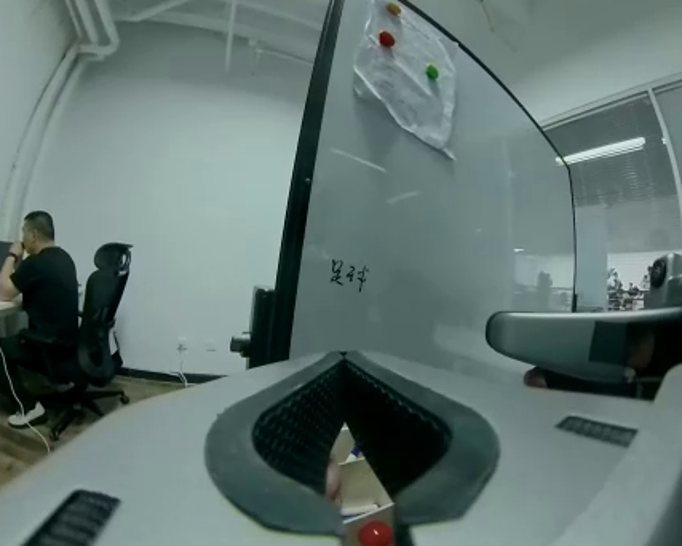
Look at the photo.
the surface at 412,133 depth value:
11.7 inches.
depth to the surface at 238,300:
75.9 inches.
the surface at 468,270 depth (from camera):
14.7 inches.
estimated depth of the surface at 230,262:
74.0 inches.
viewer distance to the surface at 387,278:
11.4 inches.
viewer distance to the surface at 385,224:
11.2 inches.
